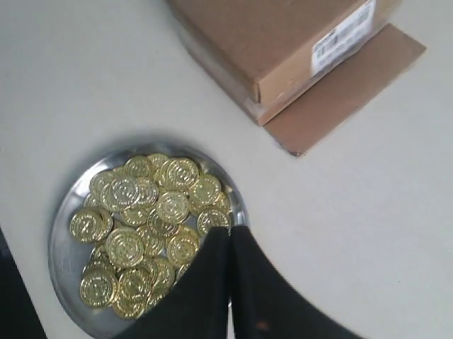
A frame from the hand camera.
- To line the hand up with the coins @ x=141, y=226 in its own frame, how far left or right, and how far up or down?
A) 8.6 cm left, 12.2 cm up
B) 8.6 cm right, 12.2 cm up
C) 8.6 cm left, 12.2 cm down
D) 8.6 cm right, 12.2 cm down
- C
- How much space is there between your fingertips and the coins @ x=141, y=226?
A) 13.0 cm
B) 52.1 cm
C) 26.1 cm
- C
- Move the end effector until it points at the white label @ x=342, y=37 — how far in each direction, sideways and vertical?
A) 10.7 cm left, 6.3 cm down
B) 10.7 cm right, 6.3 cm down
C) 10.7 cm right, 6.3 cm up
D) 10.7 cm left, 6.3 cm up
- C
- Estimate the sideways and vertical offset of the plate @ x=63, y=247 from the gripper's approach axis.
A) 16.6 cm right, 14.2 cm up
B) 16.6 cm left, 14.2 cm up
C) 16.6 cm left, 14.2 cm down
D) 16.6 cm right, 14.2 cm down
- C
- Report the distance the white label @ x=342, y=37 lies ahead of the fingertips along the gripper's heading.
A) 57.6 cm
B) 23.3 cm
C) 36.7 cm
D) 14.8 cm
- B
